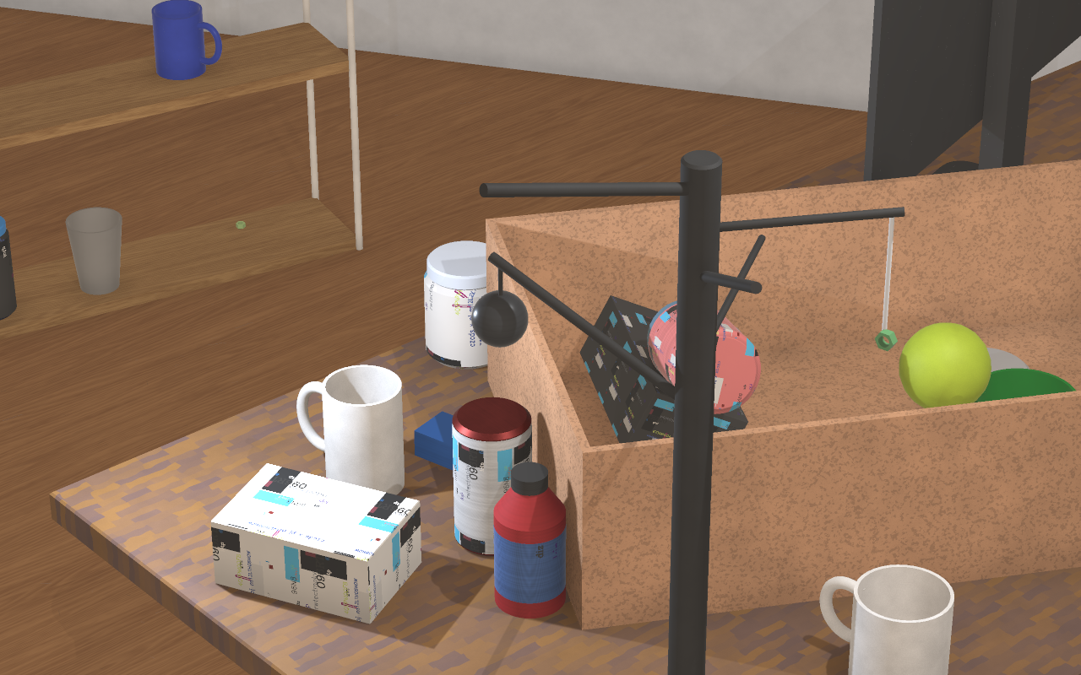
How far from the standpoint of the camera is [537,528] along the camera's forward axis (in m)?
2.239

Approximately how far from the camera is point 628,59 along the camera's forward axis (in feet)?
15.769

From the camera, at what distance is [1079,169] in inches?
103.00

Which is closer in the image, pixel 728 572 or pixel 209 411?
pixel 728 572

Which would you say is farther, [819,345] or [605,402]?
[819,345]

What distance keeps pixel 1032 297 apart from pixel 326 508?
2.512 ft

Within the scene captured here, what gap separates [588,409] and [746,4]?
2.247m

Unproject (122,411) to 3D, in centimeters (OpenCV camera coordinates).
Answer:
(-58.3, 10.3, 390.1)

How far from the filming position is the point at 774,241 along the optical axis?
2586mm

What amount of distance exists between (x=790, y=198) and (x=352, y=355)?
155.5 centimetres

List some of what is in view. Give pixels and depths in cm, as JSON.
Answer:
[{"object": "bottle", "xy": [529, 545], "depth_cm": 224.5}, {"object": "can", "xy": [486, 465], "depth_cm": 230.8}]

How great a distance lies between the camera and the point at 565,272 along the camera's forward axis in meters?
2.556

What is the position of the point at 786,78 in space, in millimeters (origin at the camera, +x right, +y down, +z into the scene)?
(416, -439, 4739)

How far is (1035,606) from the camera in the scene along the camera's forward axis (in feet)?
7.528

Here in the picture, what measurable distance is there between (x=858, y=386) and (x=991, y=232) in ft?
0.647

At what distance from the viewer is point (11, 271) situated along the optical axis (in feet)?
13.353

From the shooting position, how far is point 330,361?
158.14 inches

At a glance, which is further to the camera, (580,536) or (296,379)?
(296,379)
